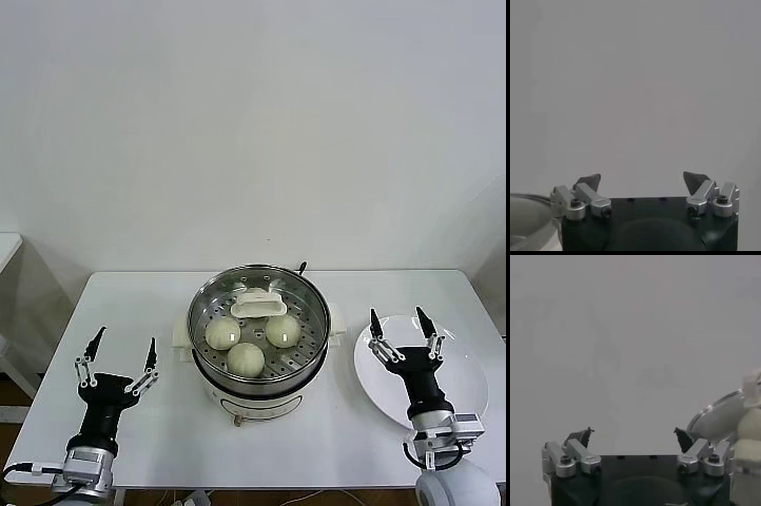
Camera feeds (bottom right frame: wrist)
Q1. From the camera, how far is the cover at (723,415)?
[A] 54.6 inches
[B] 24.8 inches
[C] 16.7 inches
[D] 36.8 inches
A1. C

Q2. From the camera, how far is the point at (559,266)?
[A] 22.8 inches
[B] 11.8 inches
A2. A

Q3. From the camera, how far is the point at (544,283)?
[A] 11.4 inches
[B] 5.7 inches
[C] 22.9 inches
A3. C

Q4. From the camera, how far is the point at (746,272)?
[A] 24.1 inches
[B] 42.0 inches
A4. A

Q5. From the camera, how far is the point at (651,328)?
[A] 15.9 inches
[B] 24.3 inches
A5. B

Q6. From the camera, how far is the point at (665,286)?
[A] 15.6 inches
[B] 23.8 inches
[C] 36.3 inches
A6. B

